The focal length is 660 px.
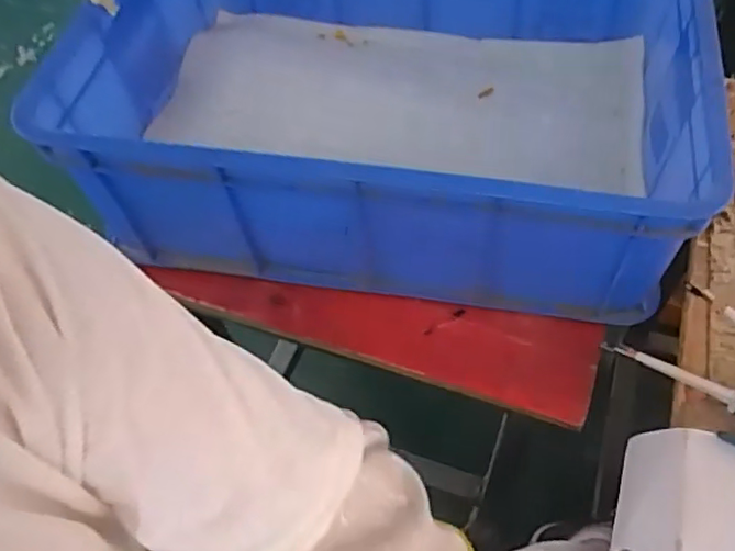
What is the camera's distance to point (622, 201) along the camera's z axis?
0.49 meters

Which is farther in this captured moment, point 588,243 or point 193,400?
point 588,243

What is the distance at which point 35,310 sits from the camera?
0.687ft

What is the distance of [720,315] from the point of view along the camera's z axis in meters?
0.60

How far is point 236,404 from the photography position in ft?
0.85

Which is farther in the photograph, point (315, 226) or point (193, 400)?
point (315, 226)

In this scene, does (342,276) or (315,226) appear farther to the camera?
(342,276)

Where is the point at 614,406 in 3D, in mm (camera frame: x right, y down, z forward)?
(477, 252, 1238)

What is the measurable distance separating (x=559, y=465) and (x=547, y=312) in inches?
28.27

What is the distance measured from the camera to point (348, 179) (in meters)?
0.54

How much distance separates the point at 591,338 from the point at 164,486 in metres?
0.50

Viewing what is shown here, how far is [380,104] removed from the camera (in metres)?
0.80

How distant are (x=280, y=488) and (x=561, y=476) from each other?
3.656 ft

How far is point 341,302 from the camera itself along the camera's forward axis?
0.69m

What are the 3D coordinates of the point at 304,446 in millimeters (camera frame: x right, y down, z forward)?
(-25, 70, 280)

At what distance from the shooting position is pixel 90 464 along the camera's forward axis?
0.24 meters

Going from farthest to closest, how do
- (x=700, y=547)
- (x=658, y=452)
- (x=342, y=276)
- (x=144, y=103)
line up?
(x=144, y=103) → (x=342, y=276) → (x=658, y=452) → (x=700, y=547)

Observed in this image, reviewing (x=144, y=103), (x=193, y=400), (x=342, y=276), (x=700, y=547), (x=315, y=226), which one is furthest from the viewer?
(x=144, y=103)

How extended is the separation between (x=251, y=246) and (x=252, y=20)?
354 millimetres

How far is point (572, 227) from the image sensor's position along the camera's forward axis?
1.780 feet

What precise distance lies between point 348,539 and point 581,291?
40.3 centimetres

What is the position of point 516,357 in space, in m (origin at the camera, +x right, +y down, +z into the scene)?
(0.150, 0.081, 0.651)

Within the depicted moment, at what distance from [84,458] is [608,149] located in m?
0.70
